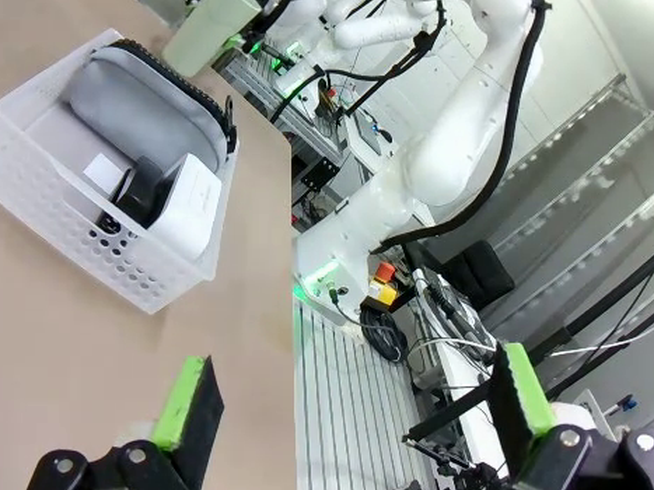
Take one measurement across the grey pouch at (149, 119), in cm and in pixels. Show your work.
Real size: about 10.8 cm
Edges: (127, 156), (176, 74)
Apparent size = sqrt((176 - 127)^2 + (156 - 74)^2) = 96 px
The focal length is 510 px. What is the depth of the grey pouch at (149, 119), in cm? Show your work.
Distance = focal length * real size / apparent size = 510 * 10.8 / 96 = 57.4 cm
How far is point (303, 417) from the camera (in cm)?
73.9
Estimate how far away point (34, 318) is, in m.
0.356
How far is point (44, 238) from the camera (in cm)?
41.0
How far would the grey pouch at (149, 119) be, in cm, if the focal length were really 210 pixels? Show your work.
Distance = focal length * real size / apparent size = 210 * 10.8 / 96 = 23.6 cm
